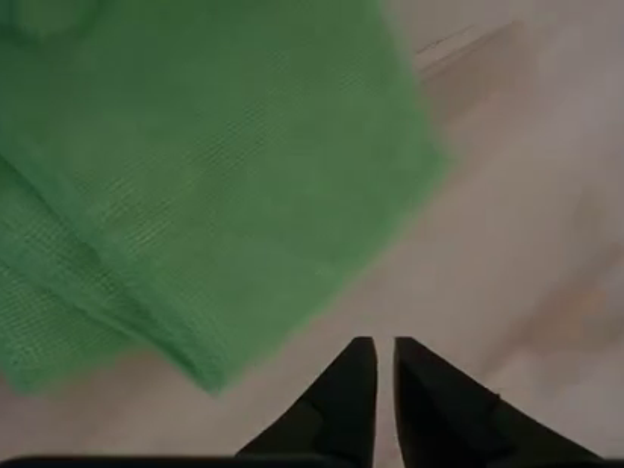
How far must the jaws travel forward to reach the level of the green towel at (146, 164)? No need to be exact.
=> Ignoring sideways offset, the green towel at (146, 164) is ahead of the fingertips along the approach axis by 6 cm.
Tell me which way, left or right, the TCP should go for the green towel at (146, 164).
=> The green towel at (146, 164) lies to the gripper's left.
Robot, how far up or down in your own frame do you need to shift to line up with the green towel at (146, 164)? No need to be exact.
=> Relative to where the jaws point in the wrist view, the green towel at (146, 164) is 4 cm up.
